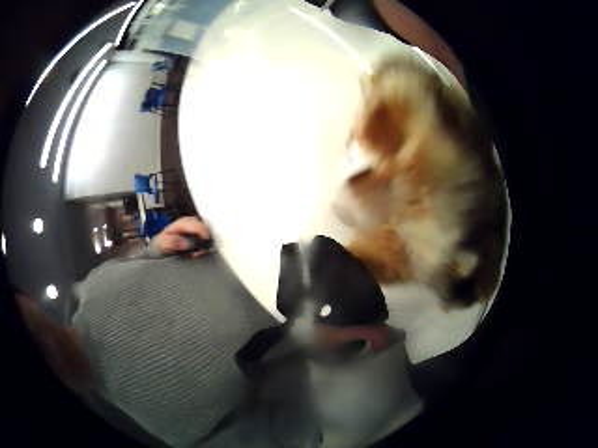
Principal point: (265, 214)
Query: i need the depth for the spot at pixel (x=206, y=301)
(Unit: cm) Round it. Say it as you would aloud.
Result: Twenty-one centimetres.
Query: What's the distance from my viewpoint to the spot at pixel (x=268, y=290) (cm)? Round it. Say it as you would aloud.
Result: Twenty centimetres.
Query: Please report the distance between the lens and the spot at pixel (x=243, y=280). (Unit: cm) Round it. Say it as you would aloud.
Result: Twenty-two centimetres.
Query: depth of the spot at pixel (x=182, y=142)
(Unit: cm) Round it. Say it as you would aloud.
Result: Thirty-one centimetres.
